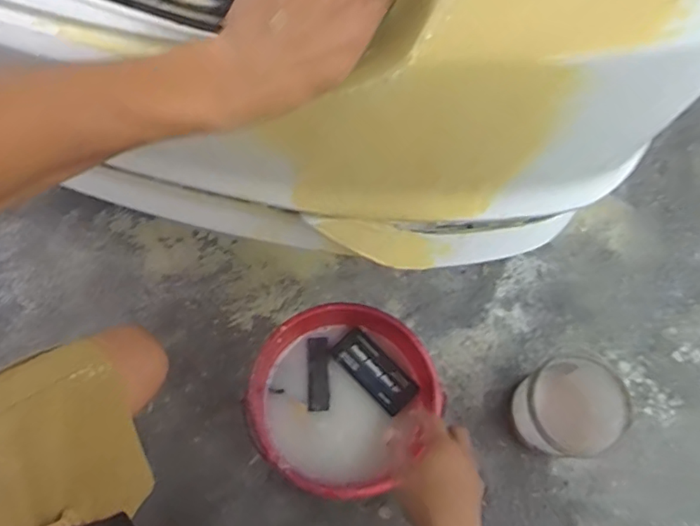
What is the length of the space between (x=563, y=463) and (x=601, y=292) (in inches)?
13.67

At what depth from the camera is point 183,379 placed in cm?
104.5

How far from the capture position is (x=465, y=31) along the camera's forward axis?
374 millimetres

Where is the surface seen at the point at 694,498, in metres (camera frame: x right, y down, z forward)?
(0.610, 0.416, 1.002)

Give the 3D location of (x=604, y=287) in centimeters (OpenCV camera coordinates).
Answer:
(51.3, 4.9, 114.0)

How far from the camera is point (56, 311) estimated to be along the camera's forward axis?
1083 millimetres

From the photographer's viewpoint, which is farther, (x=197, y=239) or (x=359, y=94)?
(x=197, y=239)

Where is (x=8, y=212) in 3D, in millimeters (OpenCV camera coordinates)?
(-698, -104, 1154)

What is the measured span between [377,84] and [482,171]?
16.7cm

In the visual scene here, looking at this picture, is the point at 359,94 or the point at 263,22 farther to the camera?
the point at 359,94

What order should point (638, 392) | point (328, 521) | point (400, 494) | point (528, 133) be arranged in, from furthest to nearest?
point (638, 392) → point (328, 521) → point (400, 494) → point (528, 133)

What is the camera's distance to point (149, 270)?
43.84 inches

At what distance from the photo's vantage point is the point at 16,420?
57.0cm

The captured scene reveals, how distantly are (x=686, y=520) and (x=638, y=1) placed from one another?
96.8 cm

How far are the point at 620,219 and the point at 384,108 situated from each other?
0.925 m

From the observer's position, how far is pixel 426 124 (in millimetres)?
456

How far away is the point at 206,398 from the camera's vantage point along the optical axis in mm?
1034

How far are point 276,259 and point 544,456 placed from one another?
619mm

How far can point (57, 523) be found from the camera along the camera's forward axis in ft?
1.752

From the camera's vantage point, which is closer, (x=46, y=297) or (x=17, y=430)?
(x=17, y=430)

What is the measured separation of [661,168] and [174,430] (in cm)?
116.3

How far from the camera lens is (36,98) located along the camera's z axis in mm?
316

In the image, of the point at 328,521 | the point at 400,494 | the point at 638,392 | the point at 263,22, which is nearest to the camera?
the point at 263,22
